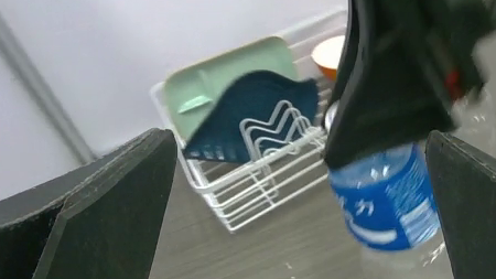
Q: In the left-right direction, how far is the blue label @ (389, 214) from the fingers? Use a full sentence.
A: Seen from the wrist camera, the blue label @ (389, 214) is offset from the fingertips by 5.3 centimetres right.
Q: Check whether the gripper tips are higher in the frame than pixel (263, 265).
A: Yes.
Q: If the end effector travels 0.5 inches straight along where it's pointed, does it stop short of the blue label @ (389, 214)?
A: Yes
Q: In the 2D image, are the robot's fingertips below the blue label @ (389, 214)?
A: No.
